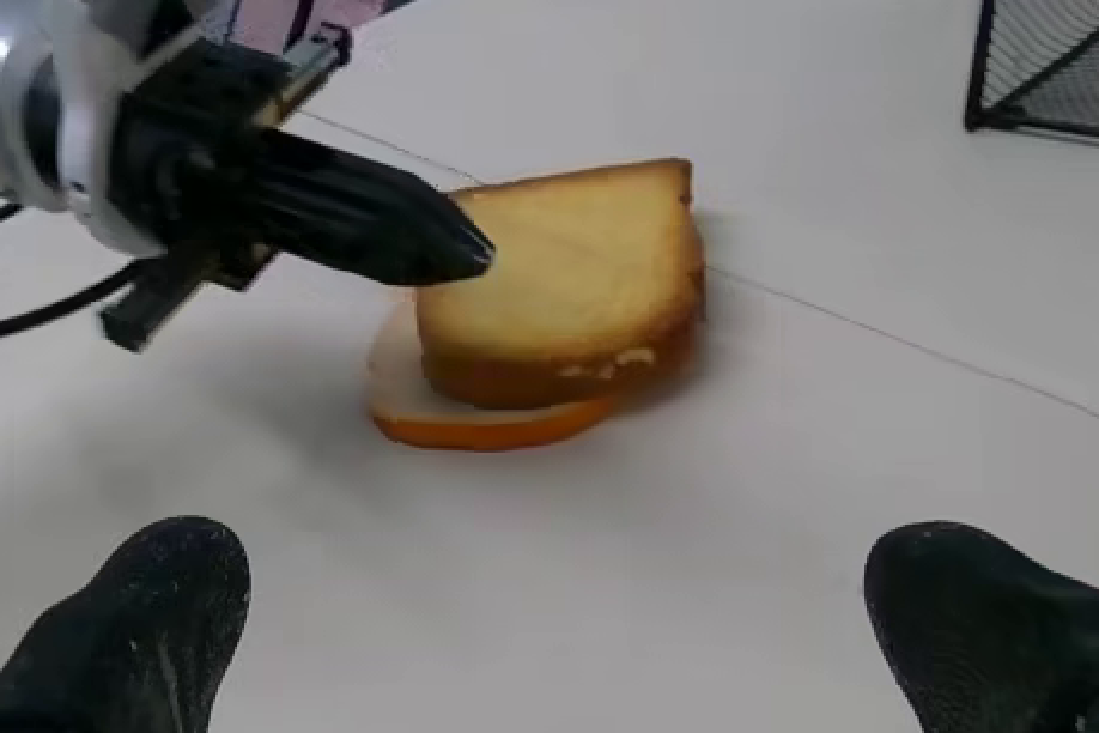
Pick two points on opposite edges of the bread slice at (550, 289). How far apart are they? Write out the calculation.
Physical span ≈ 10.6 cm
Endpoints: (414, 312), (705, 265)
Span in the image = √((705 - 414)² + (312 - 265)²) = 295 px
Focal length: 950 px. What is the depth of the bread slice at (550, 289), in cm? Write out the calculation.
Distance = focal length · physical span / span in the image = 950 · 10.6 / 295 = 34.1 cm
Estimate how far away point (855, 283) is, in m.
0.351
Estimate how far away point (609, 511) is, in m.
0.296
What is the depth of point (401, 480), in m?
0.329
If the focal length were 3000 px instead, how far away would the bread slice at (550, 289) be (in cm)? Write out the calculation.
Distance = focal length · physical span / span in the image = 3000 · 10.6 / 295 = 107.8 cm
